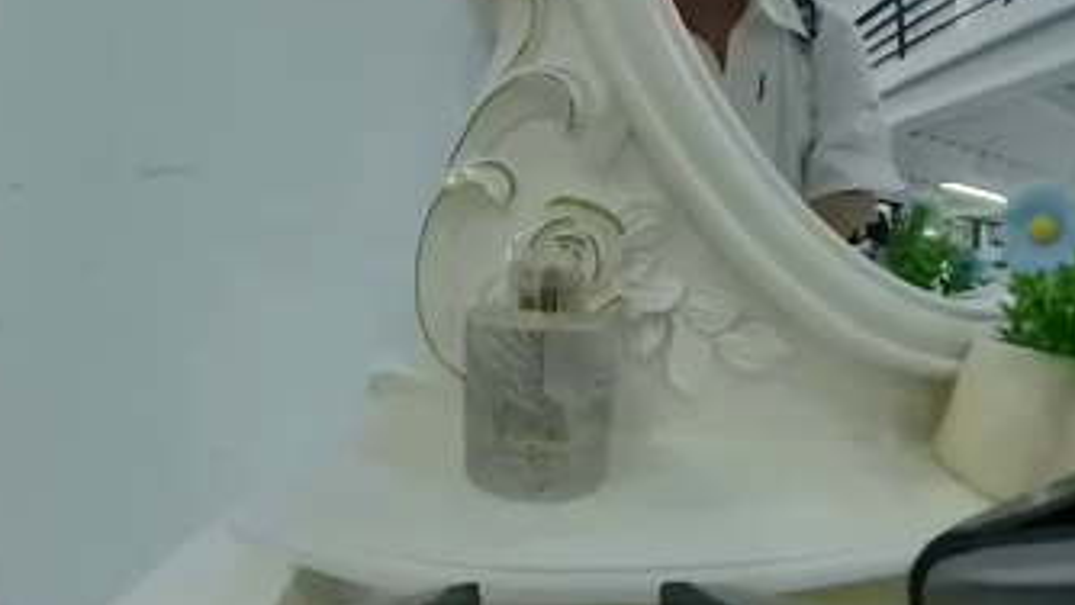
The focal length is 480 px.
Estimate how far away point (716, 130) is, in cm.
24.0
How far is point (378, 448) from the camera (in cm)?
23.5
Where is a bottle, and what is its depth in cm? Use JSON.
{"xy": [545, 358], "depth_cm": 18.4}
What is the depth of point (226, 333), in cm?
32.2
